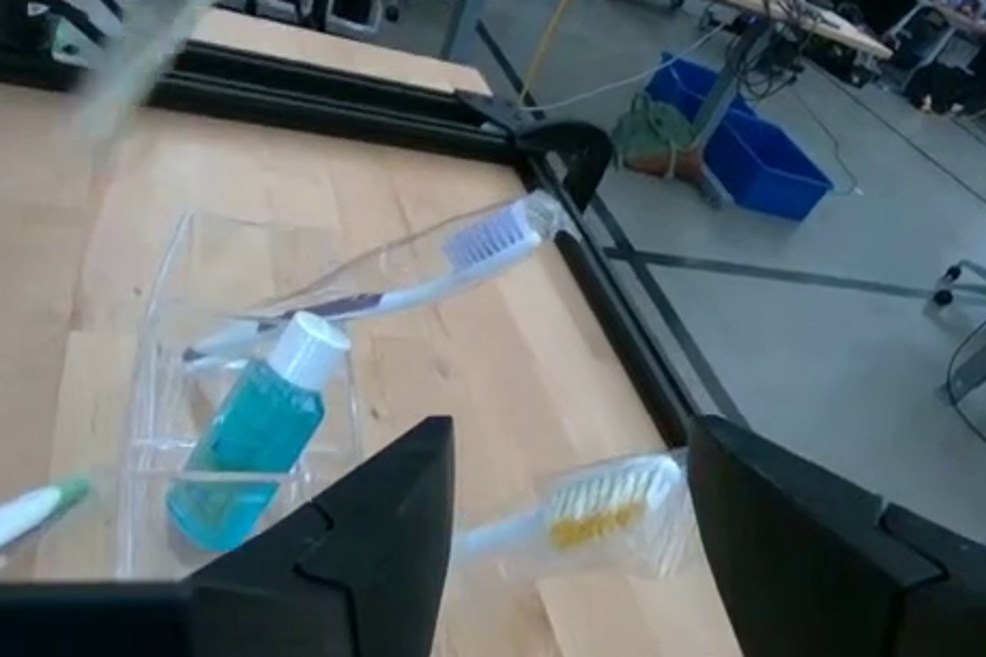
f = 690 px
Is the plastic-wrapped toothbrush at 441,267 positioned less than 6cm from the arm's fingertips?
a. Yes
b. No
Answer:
b. No
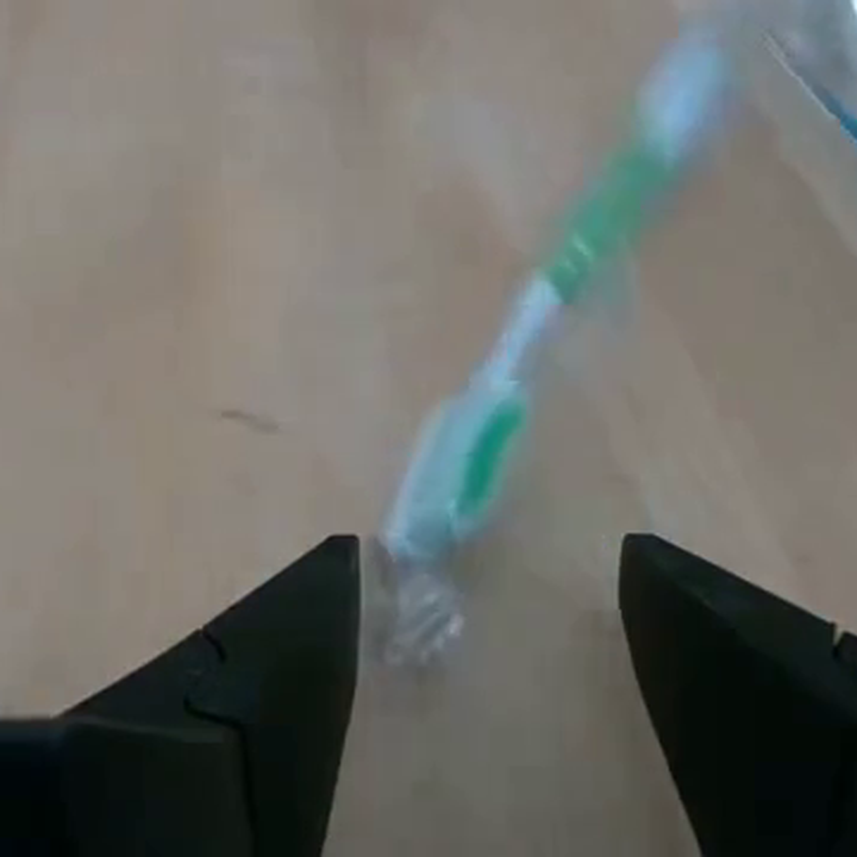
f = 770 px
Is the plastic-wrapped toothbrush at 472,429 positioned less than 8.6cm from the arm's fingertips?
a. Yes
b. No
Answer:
a. Yes
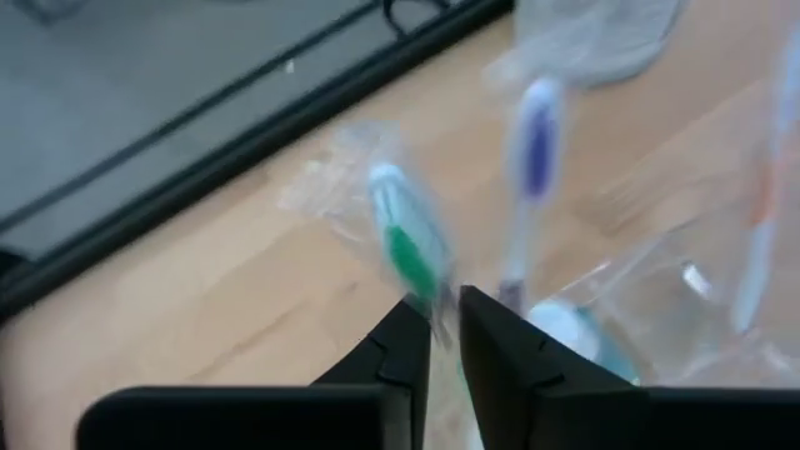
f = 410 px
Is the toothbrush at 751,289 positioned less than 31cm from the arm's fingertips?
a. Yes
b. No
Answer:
a. Yes
